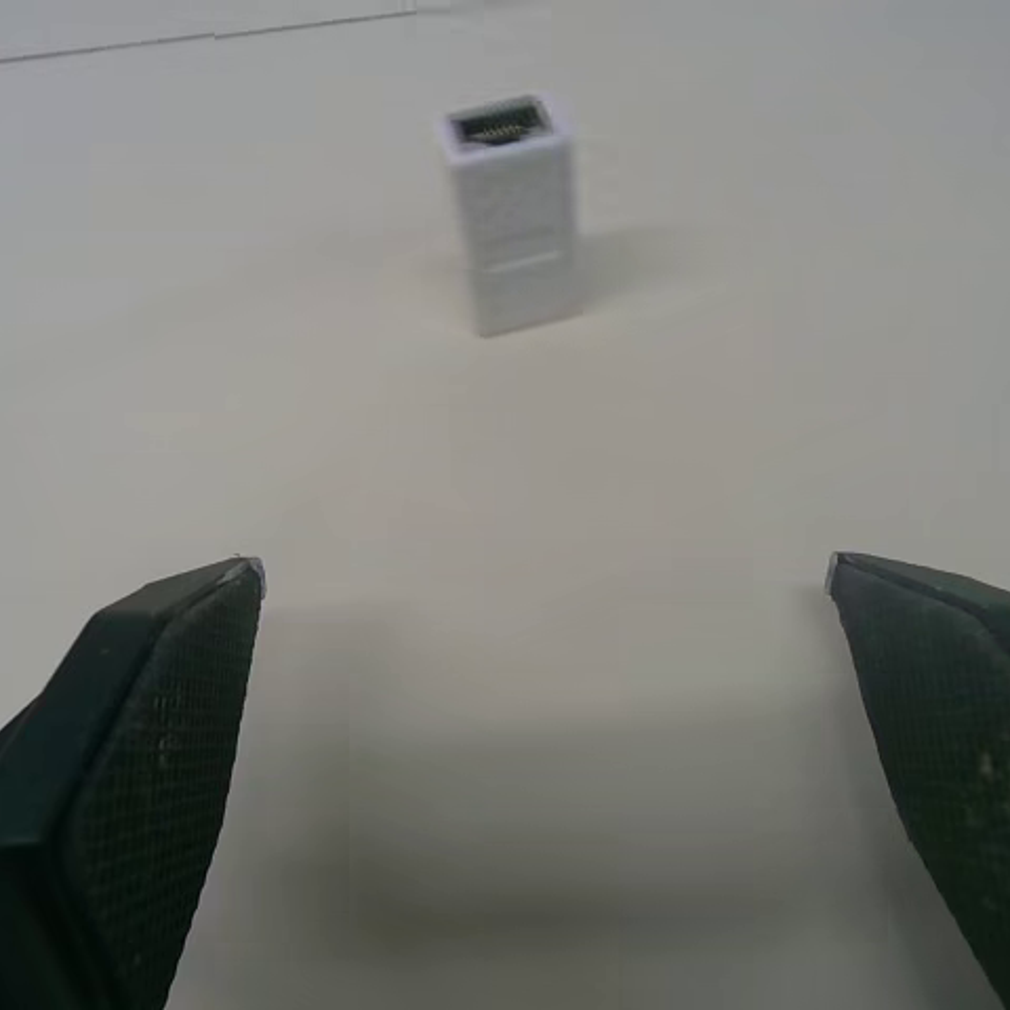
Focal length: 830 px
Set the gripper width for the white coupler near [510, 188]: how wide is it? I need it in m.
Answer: Just about 0.017 m.
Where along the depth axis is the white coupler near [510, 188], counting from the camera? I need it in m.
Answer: About 0.120 m.
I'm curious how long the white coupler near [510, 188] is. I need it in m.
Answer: About 0.035 m, I think.
